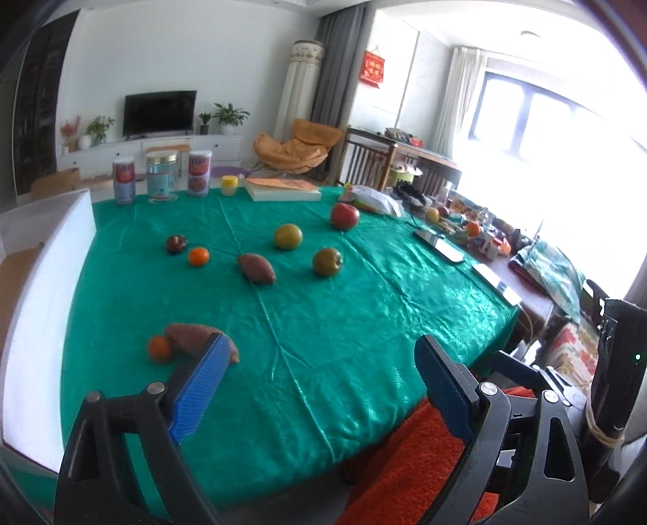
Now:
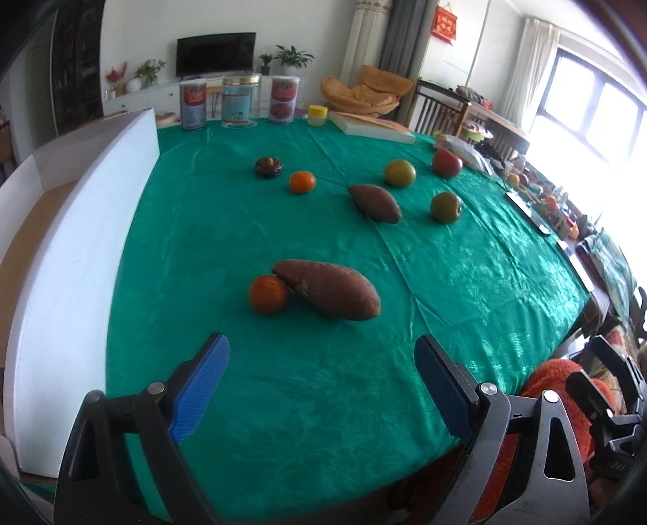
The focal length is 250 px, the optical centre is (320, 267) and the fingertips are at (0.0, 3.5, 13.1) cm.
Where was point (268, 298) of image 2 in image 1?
[159, 352]
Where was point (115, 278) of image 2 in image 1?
[64, 337]
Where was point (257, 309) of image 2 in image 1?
[155, 359]
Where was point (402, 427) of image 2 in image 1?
[261, 448]
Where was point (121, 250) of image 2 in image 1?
[67, 315]
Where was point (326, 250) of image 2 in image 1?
[209, 314]
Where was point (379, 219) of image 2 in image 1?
[259, 283]
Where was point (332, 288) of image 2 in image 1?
[197, 344]
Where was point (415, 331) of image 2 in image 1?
[277, 374]
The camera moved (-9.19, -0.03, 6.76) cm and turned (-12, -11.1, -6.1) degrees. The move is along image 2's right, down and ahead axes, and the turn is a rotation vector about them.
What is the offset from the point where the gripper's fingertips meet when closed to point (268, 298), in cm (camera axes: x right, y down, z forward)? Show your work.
In image 1: (159, 352)
Lens distortion: too large to triangulate
Depth by eye ≈ 18.7 cm
Right of the camera = (x - centre x) × depth / focal length = (268 - 320) × 18.7 / 250 = -3.9 cm
Down from the camera = (y - centre y) × depth / focal length = (298 - 267) × 18.7 / 250 = 2.3 cm
Offset = (right, down, depth) - fingertips = (-3.9, 2.3, 18.7) - (0.0, 3.5, 13.1) = (-3.9, -1.2, 5.6) cm
Between the fingers? no
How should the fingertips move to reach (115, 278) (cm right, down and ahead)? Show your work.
In image 1: (64, 337)
Lens distortion: too large to triangulate
Depth by eye ≈ 19.0 cm
Right of the camera ≈ -20.7 cm
Down from the camera ≈ 1.1 cm
Offset = (right, down, depth) - fingertips = (-20.7, 1.1, 19.0) - (0.0, 3.5, 13.1) = (-20.7, -2.4, 5.9) cm
Between the fingers? no
